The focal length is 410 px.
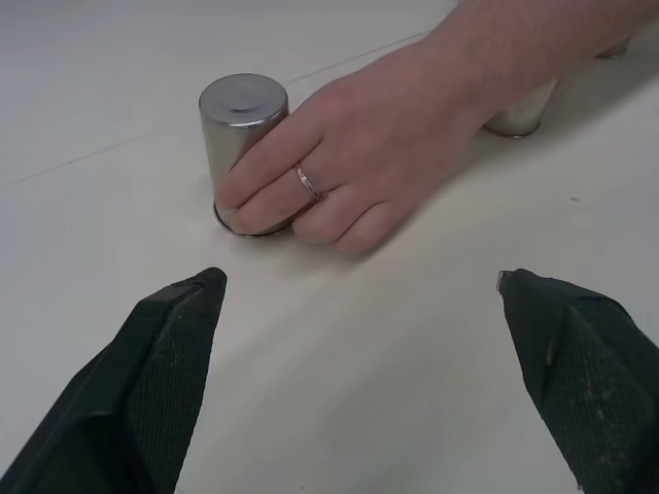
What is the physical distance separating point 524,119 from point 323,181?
0.190 meters

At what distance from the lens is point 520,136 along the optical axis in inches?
12.58

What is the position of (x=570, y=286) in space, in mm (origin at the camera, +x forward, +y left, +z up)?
(81, -49, -8)

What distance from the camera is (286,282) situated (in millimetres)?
242

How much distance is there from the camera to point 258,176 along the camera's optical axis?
21.6 centimetres

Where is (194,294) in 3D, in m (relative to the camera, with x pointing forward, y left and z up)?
(0.084, 0.028, -0.010)

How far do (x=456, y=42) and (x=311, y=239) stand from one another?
132 mm

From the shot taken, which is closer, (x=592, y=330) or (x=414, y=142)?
(x=592, y=330)

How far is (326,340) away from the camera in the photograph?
0.219m

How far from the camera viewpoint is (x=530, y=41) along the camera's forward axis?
21.9 cm

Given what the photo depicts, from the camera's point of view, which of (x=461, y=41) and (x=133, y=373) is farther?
(x=461, y=41)

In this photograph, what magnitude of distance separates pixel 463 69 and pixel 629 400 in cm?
19.9

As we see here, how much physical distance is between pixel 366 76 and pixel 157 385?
0.636ft

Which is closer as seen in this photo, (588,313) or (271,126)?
(588,313)

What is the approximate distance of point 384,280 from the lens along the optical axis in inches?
9.59

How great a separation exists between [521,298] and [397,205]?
147mm

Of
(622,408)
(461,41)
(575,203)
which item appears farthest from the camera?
(575,203)

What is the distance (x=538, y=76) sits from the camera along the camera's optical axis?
0.759ft

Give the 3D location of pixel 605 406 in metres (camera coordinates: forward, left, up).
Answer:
(0.064, -0.044, -0.025)

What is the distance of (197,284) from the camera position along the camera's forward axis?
9.0cm

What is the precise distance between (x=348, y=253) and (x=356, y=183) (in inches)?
2.05

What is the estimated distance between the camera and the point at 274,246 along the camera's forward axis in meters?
0.257

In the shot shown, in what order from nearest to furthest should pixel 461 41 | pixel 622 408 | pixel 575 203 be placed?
pixel 622 408 < pixel 461 41 < pixel 575 203
